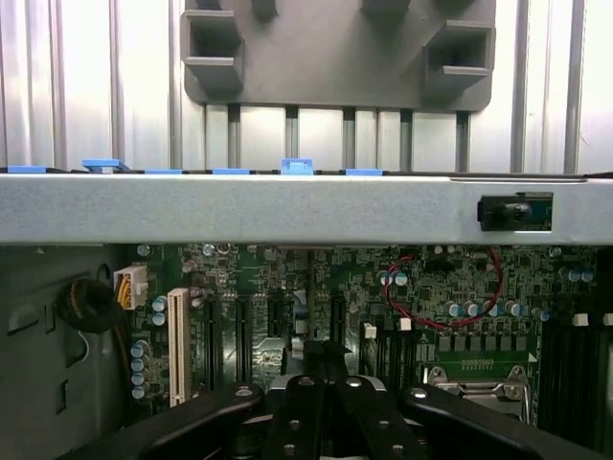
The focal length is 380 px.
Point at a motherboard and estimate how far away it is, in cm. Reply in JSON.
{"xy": [252, 301], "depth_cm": 24.5}
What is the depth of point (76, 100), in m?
0.253
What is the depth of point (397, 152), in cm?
26.3
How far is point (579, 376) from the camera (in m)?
0.253
